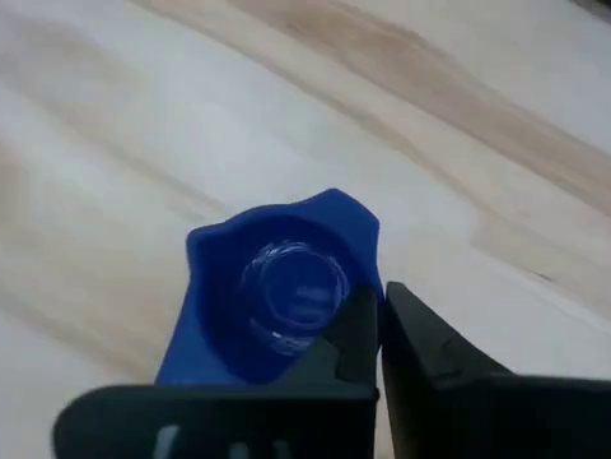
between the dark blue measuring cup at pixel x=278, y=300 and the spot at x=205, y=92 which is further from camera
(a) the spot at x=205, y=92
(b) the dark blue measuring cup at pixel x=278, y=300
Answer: (a)
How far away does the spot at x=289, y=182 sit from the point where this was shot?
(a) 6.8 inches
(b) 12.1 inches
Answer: (a)
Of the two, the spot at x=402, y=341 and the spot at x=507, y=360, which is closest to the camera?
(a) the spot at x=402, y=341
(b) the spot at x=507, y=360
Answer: (a)
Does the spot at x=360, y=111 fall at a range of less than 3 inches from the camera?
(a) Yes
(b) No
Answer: (b)
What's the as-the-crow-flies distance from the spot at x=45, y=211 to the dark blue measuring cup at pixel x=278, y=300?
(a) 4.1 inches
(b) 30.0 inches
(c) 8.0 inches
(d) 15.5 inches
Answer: (a)
